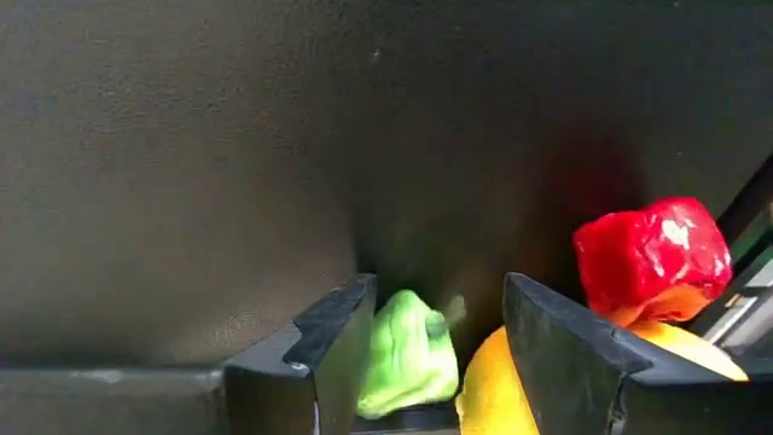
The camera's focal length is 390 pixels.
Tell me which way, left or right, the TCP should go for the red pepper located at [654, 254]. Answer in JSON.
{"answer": "right"}

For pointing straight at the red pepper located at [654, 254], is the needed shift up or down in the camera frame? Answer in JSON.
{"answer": "up"}

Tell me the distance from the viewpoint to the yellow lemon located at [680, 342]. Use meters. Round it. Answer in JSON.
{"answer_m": 0.09}

